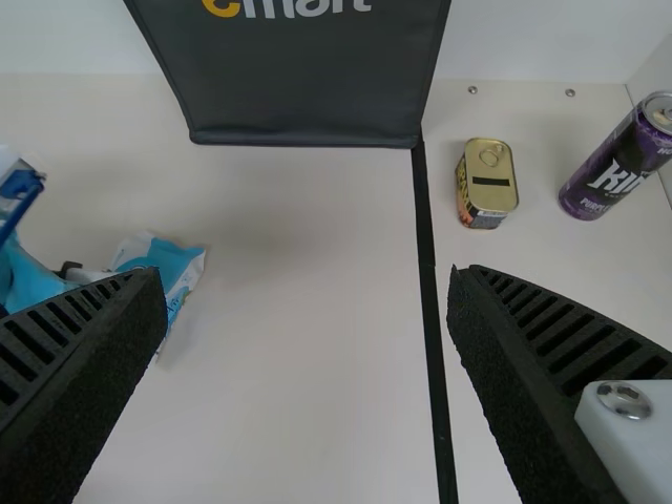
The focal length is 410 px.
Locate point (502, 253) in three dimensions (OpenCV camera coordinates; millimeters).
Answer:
(194, 2, 483)

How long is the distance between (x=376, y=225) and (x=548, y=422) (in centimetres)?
43.6

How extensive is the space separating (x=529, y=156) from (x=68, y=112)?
0.63 metres

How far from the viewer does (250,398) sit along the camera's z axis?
0.41 m

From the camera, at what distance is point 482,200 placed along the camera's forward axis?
45.7cm

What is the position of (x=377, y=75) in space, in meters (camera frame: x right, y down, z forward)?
(0.044, -0.191, 0.445)

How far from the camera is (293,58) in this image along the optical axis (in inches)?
16.80

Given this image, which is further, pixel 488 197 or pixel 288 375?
pixel 488 197

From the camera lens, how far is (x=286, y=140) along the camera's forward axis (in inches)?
20.98

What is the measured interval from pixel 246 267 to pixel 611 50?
0.57m

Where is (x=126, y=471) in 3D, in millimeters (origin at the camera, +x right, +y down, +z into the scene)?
(-196, 206, 381)

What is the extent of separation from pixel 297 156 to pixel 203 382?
295 millimetres

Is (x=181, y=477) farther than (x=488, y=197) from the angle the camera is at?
No

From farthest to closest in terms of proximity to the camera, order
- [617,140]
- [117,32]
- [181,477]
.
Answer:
[117,32], [617,140], [181,477]

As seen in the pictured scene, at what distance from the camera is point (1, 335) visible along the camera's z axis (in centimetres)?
7.8

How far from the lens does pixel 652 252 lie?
489 mm

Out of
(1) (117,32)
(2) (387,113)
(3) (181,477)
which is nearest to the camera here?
(3) (181,477)

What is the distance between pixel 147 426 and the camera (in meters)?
0.40

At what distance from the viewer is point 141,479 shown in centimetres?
37.9

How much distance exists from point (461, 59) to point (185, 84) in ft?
1.23

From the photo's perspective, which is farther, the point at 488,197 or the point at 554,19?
the point at 554,19

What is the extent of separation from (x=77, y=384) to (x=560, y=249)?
0.52 m

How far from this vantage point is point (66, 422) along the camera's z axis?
70 millimetres
